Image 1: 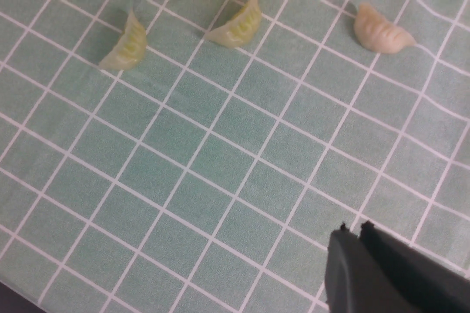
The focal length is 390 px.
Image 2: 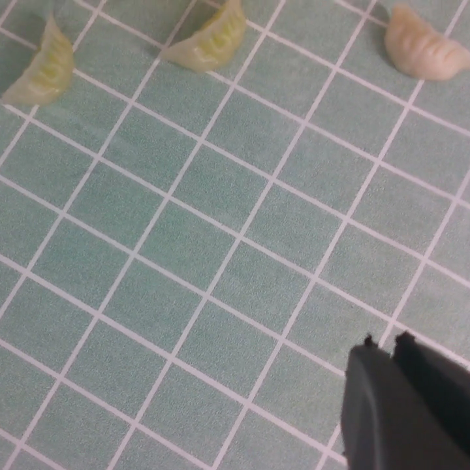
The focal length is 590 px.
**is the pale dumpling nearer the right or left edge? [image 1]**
Right.

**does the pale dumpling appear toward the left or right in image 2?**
Right.

